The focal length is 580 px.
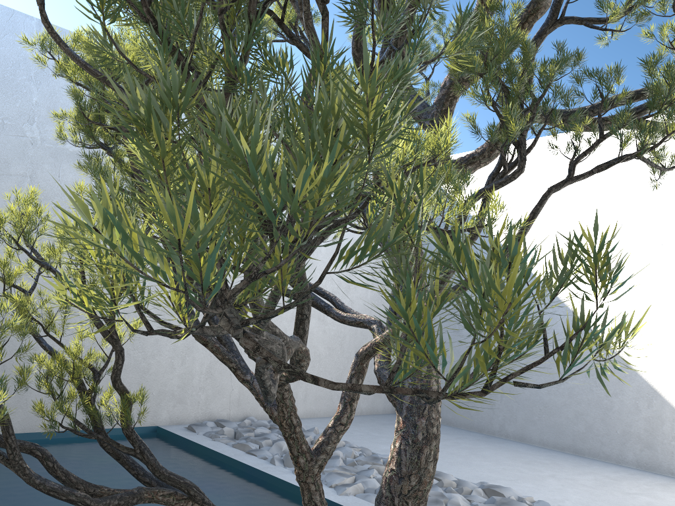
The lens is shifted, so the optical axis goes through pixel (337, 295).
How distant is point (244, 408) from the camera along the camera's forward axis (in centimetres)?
501

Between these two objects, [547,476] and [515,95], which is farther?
[547,476]

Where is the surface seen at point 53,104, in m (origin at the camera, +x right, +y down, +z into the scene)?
(-1.93, -1.30, 3.96)

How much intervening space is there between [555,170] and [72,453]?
4.43m

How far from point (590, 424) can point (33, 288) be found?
4.34m

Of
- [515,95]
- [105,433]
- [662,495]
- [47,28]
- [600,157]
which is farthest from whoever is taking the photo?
[600,157]

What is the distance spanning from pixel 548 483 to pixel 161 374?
288cm

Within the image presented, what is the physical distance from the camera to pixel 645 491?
12.2ft

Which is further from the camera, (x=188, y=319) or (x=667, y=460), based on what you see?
(x=667, y=460)

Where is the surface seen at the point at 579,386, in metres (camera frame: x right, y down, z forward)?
(2.00, 0.75, 4.82)

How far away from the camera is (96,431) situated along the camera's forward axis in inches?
64.1

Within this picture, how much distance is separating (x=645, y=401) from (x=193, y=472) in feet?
11.0

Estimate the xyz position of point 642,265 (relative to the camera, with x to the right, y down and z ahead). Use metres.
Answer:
(2.38, -0.23, 4.54)

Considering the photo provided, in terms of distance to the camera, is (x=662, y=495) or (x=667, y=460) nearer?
(x=662, y=495)

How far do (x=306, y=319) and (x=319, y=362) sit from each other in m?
4.34

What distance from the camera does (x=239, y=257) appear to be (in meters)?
0.34

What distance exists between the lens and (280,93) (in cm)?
57

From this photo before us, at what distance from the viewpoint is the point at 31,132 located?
387 cm

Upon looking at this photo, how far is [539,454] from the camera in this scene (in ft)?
15.3

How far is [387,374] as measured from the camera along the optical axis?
203cm

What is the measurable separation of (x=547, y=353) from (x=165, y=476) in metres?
1.45

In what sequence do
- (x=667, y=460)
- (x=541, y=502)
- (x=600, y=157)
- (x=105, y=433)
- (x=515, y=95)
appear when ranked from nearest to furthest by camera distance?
(x=515, y=95)
(x=105, y=433)
(x=541, y=502)
(x=667, y=460)
(x=600, y=157)

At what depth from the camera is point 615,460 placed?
455cm
